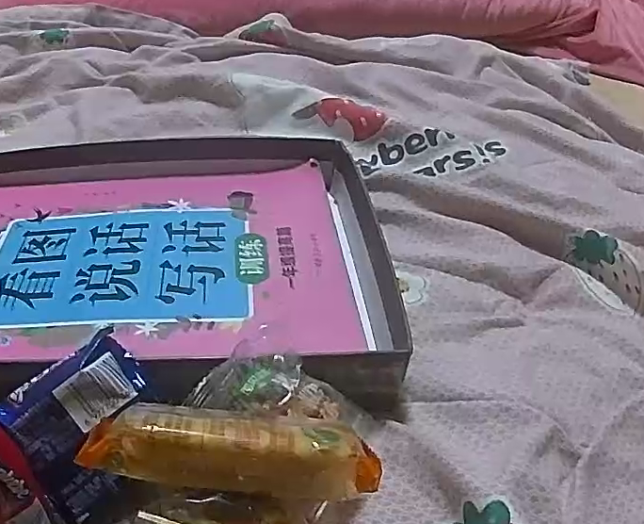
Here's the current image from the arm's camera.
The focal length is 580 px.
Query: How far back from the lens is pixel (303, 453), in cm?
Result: Approximately 17 centimeters.
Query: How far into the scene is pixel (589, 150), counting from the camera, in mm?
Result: Roughly 488 millimeters.
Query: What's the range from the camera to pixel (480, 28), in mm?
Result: Pixel (480, 28) sits about 847 millimeters away.
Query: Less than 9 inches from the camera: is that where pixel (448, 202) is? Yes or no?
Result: no
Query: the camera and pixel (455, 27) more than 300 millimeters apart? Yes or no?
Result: yes
